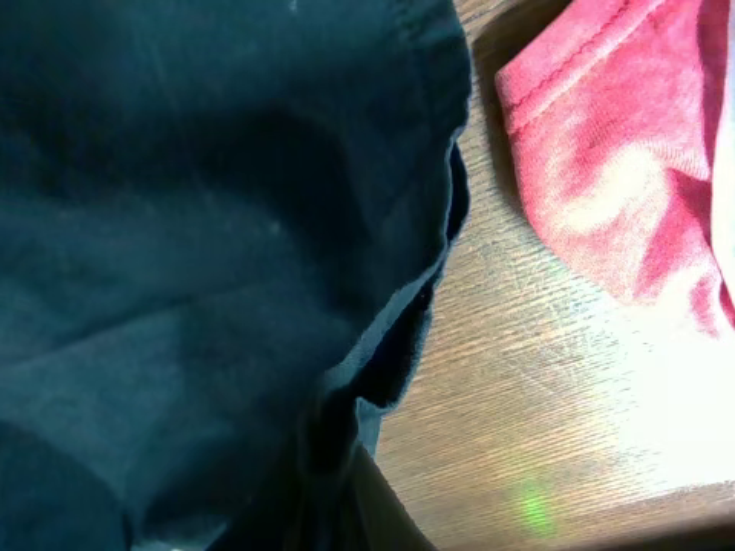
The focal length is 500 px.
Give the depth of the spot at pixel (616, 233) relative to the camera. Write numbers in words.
fourteen centimetres
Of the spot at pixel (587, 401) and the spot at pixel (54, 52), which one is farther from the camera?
the spot at pixel (587, 401)
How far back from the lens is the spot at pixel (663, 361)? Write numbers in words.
eighteen centimetres
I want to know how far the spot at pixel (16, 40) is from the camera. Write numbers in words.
twelve centimetres
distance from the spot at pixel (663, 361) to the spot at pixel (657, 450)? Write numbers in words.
four centimetres
